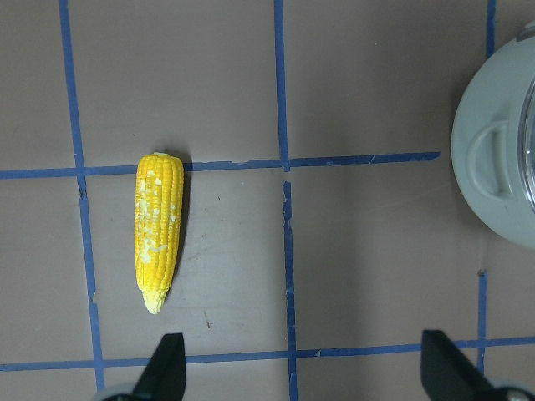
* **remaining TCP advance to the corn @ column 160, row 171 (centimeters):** 25.4
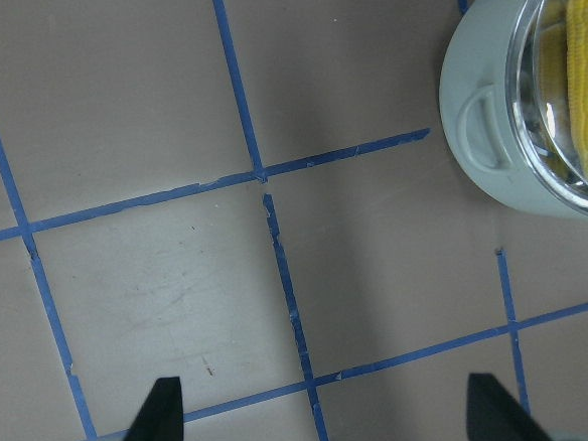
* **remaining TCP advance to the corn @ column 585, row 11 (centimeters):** 27.2
